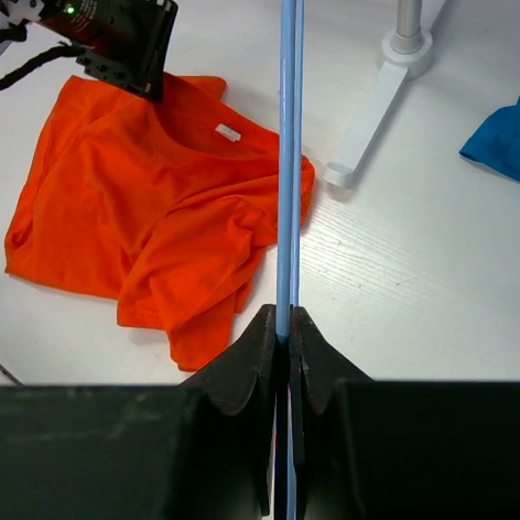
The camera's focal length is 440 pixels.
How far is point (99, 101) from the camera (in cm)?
57.4
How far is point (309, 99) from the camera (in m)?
0.514
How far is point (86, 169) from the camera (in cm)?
51.7
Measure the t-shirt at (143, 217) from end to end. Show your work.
Actual size ≈ 29.8 cm
Edge pixels: (106, 297), (210, 77)
Apparent size = √((210 − 106)² + (297 − 77)²) = 243 px
